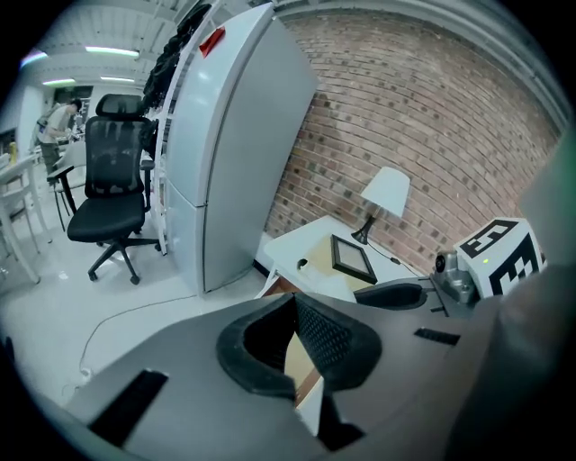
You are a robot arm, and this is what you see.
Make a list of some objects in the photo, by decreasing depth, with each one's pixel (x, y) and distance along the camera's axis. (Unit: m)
- white table lamp: [389, 189]; 0.487 m
- black picture frame: [370, 277]; 0.271 m

